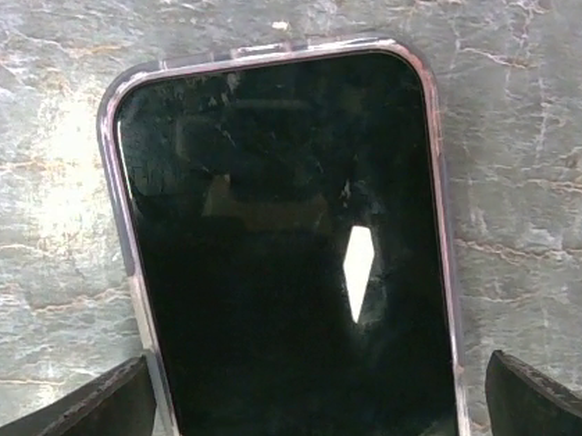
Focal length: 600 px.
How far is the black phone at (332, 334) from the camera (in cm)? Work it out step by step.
True span ~ 7.5 cm
Edge pixels: (146, 354), (457, 321)
Span in the image = sqrt((457 - 146)**2 + (354 - 321)**2) = 313 px
Depth = focal length * true span / span in the image = 600 * 7.5 / 313 = 14.4 cm
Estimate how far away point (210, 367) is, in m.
0.14
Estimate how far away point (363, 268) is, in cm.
14.1
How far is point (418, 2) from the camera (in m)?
0.14
